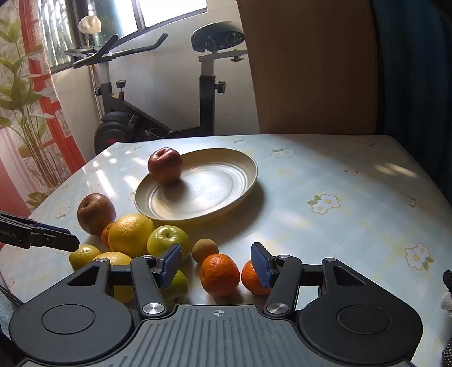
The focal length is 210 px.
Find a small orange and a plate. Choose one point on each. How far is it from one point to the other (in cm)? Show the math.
Small orange: pixel (219, 272), depth ≈ 17.4 cm
Plate: pixel (217, 177), depth ≈ 35.4 cm
Offset across the image ≈ 9.7 cm
Depth offset = 35.4 - 17.4 = 18.0 cm
Straight-line distance = sqrt(offset across the image^2 + depth offset^2) = sqrt(9.7^2 + 18.0^2) = 20.4 cm
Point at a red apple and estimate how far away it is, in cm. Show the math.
Location: (165, 161)
Opposite edges: (147, 165), (182, 165)
Size in the image = 182 - 147 = 35 px
Real size ≈ 5.9 cm
Depth = focal length * real size / size in the image = 210 * 5.9 / 35 = 35.4 cm
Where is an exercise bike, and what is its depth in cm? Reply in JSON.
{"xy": [124, 122], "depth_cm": 100.7}
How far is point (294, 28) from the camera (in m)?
0.334
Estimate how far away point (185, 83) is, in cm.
108.1
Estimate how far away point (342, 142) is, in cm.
39.0
